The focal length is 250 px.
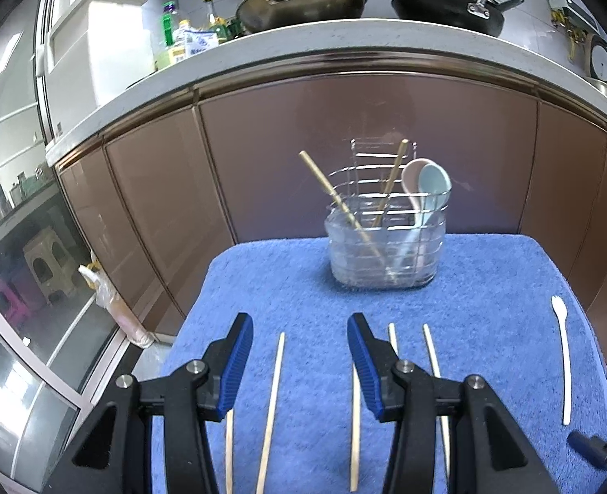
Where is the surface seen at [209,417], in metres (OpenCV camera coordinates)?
(-0.029, 0.052, 0.060)

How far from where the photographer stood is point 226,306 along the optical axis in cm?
33.0

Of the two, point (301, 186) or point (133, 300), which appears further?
point (133, 300)

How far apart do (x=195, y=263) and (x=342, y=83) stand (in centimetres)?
46.2

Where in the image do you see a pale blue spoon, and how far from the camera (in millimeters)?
(437, 179), 240 millimeters

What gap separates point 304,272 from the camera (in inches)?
14.41

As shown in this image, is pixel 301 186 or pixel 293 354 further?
pixel 301 186

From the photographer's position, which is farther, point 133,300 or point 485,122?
point 133,300

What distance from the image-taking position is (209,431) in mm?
184

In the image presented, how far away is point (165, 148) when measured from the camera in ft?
1.23

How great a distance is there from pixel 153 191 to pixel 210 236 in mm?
155

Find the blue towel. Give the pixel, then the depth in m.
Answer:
(488, 271), 0.294 m

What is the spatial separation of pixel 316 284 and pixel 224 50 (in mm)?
365

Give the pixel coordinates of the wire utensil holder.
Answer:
(384, 237)

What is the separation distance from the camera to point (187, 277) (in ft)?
1.83

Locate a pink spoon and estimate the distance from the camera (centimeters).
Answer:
[411,173], 26.2 centimeters

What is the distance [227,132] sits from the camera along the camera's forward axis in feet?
1.15

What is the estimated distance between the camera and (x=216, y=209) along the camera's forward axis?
0.43 m

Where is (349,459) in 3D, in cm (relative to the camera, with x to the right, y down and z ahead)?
(4.0, 17.8, 15.2)

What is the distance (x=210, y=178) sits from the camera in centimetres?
40.0

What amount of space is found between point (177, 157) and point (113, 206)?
24.9 centimetres
